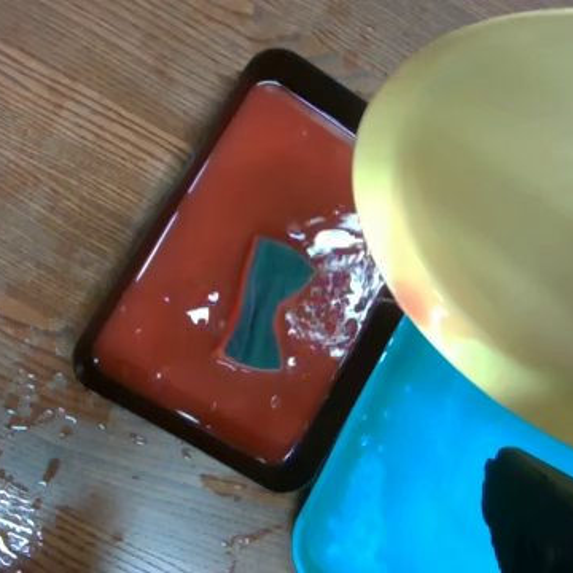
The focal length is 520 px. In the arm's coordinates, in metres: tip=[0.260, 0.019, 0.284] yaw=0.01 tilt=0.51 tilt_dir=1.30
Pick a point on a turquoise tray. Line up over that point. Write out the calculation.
Turquoise tray: pixel (390, 511)
Spot straight below the gripper: (174, 345)
Error right in the picture ≈ 0.170 m
Error up in the picture ≈ -0.131 m
Picture right, in the arm's axes = (cos(yaw), sin(yaw)) = (cos(0.01), sin(0.01)) = (1.000, 0.010)
Picture up, in the arm's axes = (-sin(yaw), cos(yaw)) = (-0.010, 1.000)
Move = error right × picture right + error up × picture up = 0.170 × (1.000, 0.010) + (-0.131) × (-0.010, 1.000) = (0.171, -0.129) m
Target = tip + move = (0.260, 0.019) + (0.171, -0.129) = (0.431, -0.110) m
Length of the move = √(0.171² + (-0.129)²) = 0.214 m
Lined up already (within 0.02 m)? 0.214 ≥ 0.02, so no
